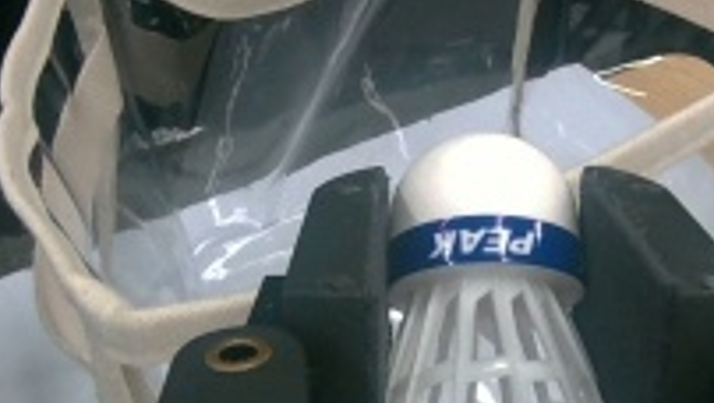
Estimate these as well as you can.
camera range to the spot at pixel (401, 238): 10.7 cm
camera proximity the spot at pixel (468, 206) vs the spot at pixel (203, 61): the spot at pixel (468, 206)
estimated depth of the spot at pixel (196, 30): 26.8 cm
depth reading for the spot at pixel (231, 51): 27.8 cm
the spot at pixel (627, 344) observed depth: 8.6 cm
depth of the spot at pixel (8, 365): 38.5 cm
